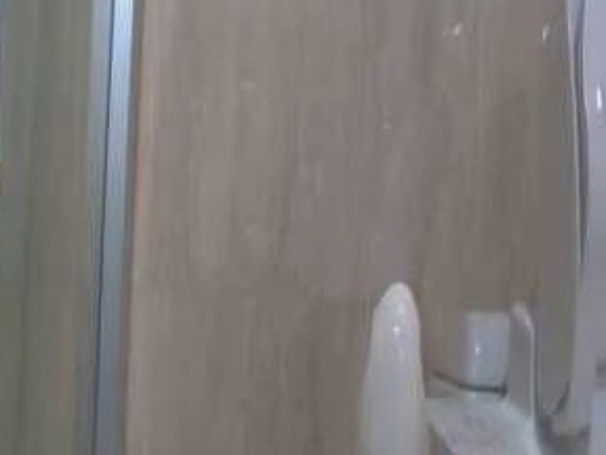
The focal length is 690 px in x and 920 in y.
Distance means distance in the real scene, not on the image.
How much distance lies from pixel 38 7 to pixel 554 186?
18.00 inches

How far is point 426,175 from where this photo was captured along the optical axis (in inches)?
33.91

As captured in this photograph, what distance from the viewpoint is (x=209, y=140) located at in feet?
2.74

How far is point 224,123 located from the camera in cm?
84.1

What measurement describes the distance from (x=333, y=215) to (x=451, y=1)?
27.1 cm

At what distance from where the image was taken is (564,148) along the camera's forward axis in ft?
1.82

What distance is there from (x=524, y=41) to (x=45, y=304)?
0.64 meters

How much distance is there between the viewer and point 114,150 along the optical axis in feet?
2.66

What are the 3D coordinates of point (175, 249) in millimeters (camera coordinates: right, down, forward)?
(-148, 21, 807)

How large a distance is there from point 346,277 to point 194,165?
205 millimetres

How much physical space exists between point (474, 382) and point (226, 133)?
1.208ft

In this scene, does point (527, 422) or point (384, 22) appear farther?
point (384, 22)

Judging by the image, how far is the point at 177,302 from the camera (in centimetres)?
79.7

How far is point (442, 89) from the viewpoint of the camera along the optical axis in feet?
2.89

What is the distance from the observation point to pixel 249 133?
84.2 cm

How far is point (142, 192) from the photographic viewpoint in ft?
2.67

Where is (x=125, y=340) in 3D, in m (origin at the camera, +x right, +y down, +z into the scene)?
(-0.200, 0.096, 0.781)

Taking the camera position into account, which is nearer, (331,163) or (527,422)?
(527,422)

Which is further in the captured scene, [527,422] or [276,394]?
[276,394]

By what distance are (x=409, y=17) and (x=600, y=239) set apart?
0.43 meters

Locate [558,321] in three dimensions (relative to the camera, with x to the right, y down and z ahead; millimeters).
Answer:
(214, 59, 555)
